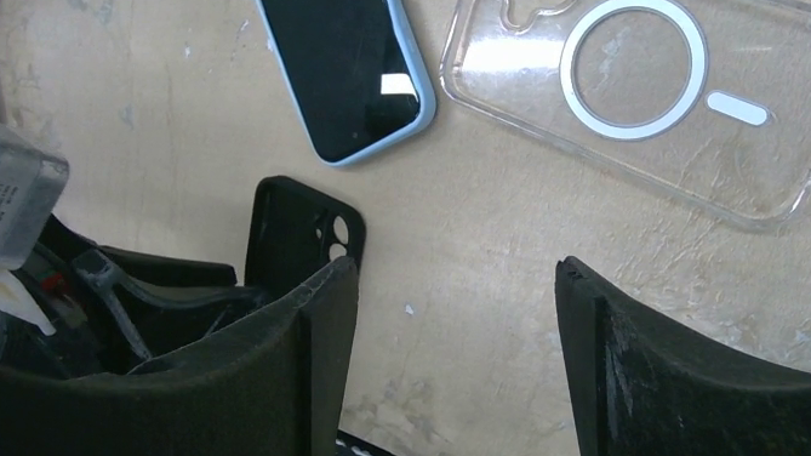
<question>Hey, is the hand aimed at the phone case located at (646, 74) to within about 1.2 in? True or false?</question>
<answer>false</answer>
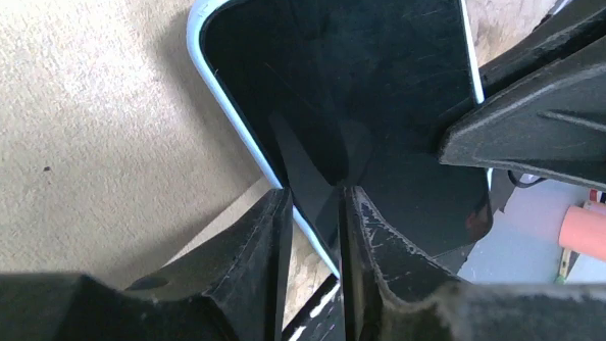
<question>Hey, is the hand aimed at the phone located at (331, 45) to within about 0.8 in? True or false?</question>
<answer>false</answer>
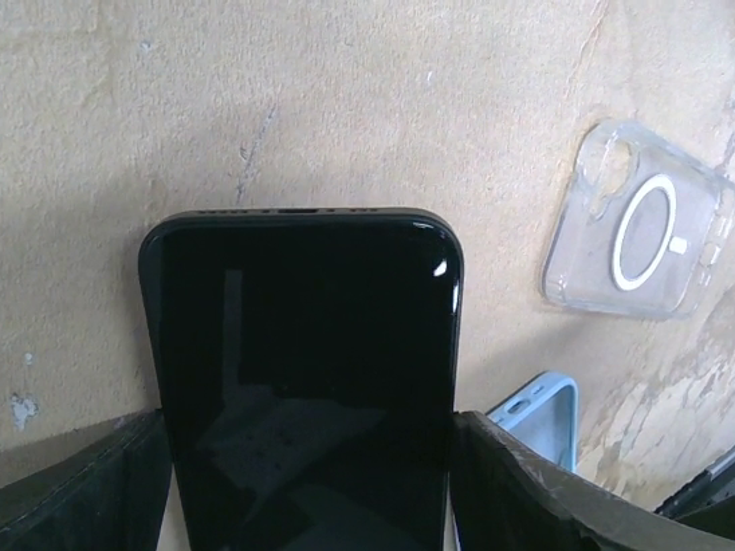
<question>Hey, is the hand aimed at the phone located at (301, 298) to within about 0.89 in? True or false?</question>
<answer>false</answer>
